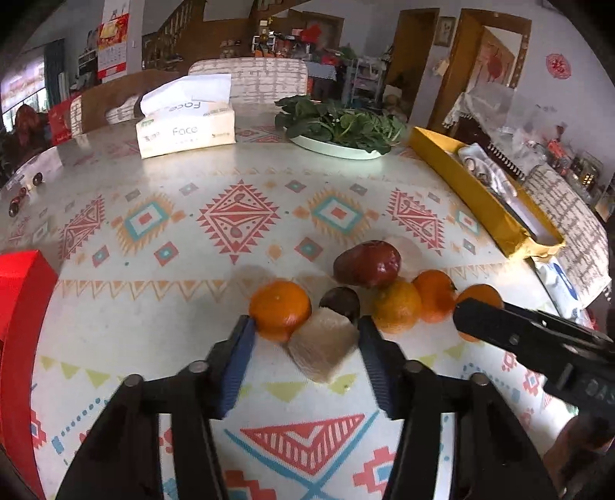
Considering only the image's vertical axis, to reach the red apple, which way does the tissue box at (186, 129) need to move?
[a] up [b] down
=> [b] down
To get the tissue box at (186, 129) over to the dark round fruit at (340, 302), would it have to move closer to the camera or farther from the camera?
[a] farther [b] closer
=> [b] closer
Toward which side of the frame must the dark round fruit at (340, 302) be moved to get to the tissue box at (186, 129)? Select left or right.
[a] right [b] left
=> [b] left
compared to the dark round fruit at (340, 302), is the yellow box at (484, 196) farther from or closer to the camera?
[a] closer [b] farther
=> [b] farther
